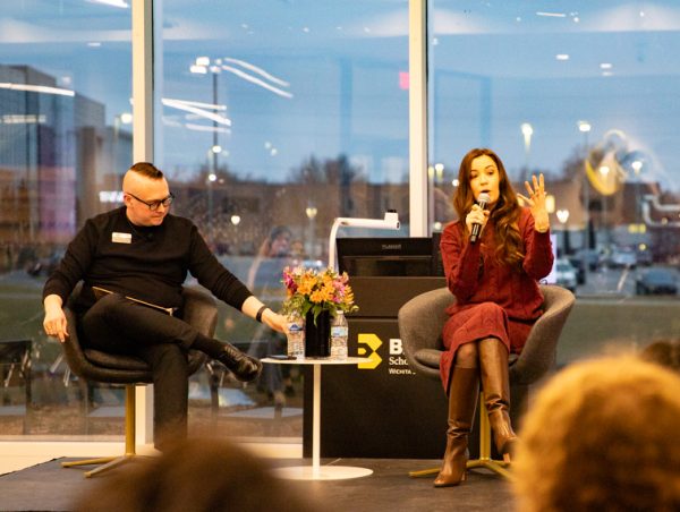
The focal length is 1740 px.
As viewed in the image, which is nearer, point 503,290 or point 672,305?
point 503,290

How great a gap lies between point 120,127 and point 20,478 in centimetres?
260

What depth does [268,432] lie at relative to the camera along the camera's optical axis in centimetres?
914

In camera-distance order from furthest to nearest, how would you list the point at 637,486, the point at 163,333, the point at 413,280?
1. the point at 413,280
2. the point at 163,333
3. the point at 637,486

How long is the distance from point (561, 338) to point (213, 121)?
223 cm

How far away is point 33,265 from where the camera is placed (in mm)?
9363

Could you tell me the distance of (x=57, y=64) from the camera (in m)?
9.49

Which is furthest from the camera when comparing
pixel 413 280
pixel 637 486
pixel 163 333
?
pixel 413 280

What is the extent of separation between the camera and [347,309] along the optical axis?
7.43 m

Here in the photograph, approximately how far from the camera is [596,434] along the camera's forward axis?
1.20m

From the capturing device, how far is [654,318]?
8.67 metres

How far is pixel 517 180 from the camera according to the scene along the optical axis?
29.4 ft

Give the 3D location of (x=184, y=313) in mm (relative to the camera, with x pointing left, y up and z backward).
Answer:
(696, -256, -7756)

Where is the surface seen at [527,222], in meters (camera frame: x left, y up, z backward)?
(-0.79, 0.14, -7.28)

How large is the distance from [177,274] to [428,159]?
2.03 m

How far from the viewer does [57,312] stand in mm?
7011

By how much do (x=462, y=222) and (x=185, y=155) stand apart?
254 cm

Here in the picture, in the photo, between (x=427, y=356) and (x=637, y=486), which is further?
(x=427, y=356)

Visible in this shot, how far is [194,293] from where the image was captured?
25.6ft

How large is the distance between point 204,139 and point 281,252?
0.75m

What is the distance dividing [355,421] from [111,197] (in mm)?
1957

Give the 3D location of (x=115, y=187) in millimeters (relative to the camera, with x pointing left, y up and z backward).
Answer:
(1214, 370, -9375)

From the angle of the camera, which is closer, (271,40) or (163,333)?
(163,333)
